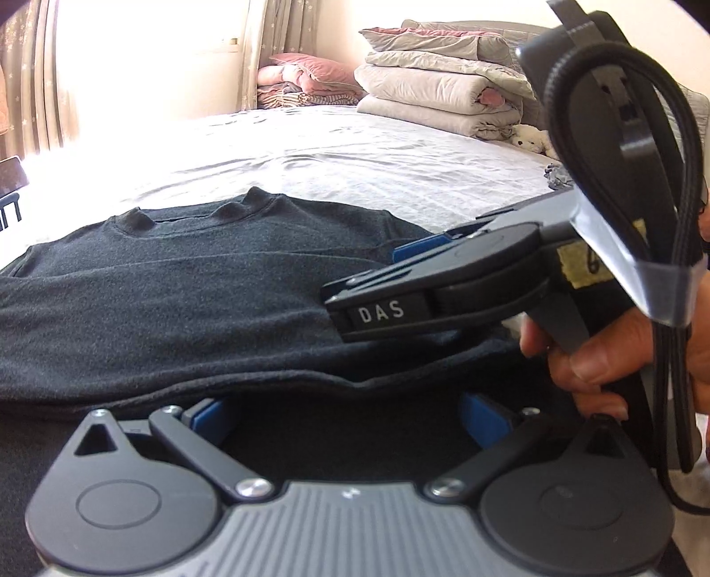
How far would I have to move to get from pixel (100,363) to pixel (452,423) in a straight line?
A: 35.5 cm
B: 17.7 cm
B

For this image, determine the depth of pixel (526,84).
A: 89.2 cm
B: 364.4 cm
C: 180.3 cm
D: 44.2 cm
A

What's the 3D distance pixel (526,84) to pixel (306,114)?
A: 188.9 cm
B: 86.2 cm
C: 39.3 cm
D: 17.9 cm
B

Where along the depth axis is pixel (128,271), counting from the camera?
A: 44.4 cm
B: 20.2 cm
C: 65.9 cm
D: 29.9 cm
B

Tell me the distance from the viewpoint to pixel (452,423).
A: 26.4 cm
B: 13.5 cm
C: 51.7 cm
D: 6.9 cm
B

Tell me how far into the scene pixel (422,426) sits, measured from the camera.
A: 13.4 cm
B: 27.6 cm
A

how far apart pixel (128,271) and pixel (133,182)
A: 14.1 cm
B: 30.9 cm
B

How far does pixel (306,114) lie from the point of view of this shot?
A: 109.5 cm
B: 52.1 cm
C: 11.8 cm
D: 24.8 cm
A

